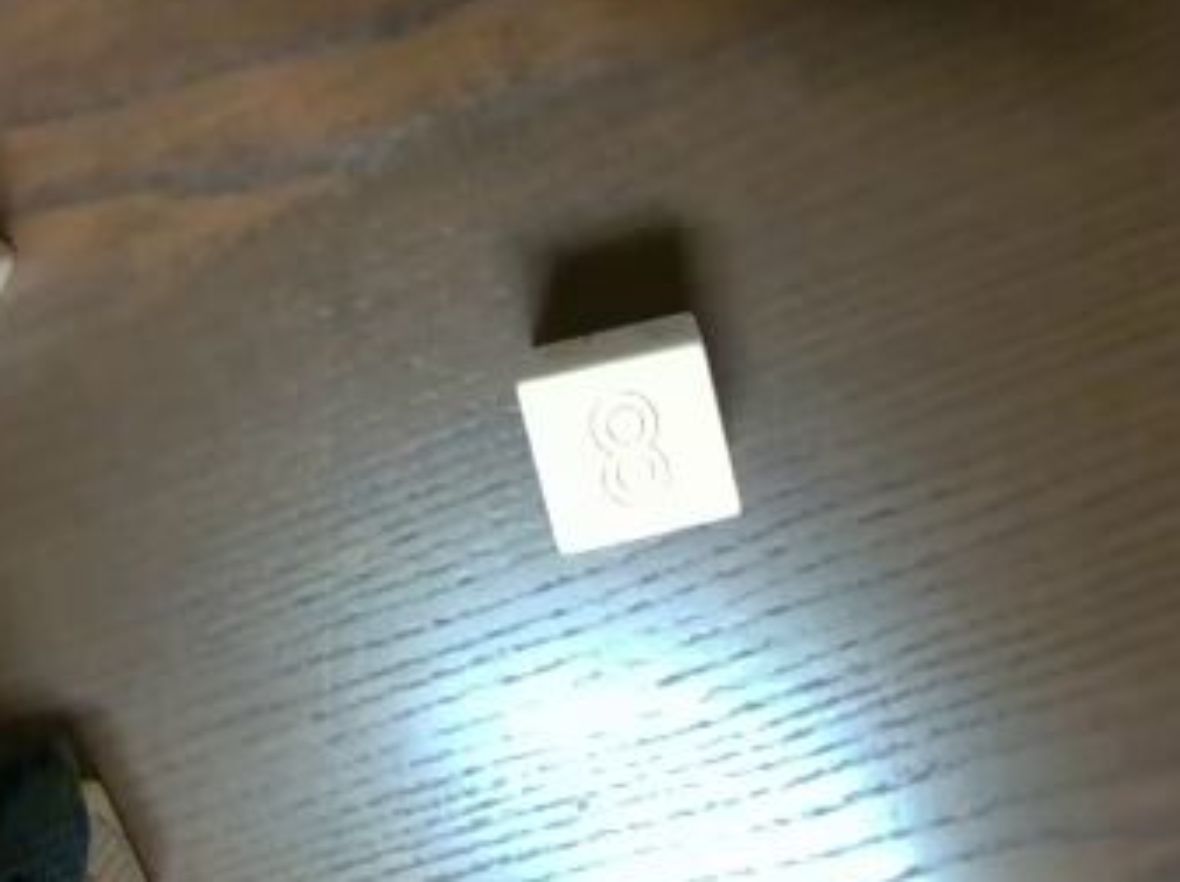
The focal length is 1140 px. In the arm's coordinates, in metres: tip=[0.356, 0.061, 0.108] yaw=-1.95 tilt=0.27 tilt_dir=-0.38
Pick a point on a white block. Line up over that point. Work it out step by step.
White block: pixel (614, 393)
Going straight down, the gripper lands at: (626, 533)
Gap right in the image ~ -0.003 m
Gap up in the image ~ 0.023 m
Image right, in the arm's axes = (cos(yaw), sin(yaw)) = (cos(-1.95), sin(-1.95)) = (-0.370, -0.929)
Image up, in the arm's axes = (-sin(yaw), cos(yaw)) = (0.929, -0.370)
Move = gap right * image right + gap up * image up = -0.003 * (-0.370, -0.929) + 0.023 * (0.929, -0.370) = (0.022, -0.006) m
Target = tip + move = (0.356, 0.061) + (0.022, -0.006) = (0.378, 0.055) m
Distance to move = sqrt(0.022**2 + (-0.006)**2) = 0.023 m
Lined up before the move (within 0.02 m)? 0.023 >= 0.02, so no
